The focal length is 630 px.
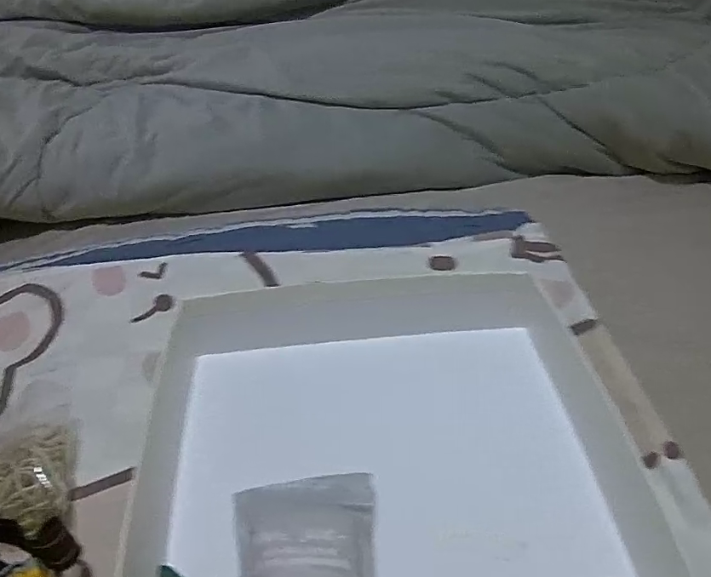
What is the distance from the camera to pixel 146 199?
28.17 inches

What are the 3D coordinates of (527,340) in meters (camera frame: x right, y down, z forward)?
(0.133, 0.038, 0.479)

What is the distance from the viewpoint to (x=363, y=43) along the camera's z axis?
0.779 metres

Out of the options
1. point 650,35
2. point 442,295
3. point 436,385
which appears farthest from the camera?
point 650,35

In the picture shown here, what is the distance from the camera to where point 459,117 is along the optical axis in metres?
0.742

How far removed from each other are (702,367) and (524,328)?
0.506 feet

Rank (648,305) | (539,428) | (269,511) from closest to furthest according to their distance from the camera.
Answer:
(269,511) → (539,428) → (648,305)

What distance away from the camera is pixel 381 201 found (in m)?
0.727

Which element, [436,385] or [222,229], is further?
[222,229]

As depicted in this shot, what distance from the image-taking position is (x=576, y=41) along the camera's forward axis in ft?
2.599

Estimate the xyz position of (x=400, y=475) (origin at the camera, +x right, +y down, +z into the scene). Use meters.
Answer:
(0.027, 0.112, 0.369)

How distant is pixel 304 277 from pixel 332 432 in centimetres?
17.8

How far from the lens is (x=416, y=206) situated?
0.712 m

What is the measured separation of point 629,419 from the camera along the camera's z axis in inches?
14.87

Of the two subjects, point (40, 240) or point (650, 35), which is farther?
point (650, 35)

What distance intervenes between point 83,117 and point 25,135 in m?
0.077

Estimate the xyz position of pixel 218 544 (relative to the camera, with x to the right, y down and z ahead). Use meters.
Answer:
(-0.079, 0.141, 0.331)

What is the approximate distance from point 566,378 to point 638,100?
51.1 cm

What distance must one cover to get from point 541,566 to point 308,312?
25.4 centimetres

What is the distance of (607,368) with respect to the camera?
41.6 cm

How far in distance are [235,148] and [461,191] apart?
26.5 centimetres

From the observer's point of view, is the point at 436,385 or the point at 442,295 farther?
the point at 442,295

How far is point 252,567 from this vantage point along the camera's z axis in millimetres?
294
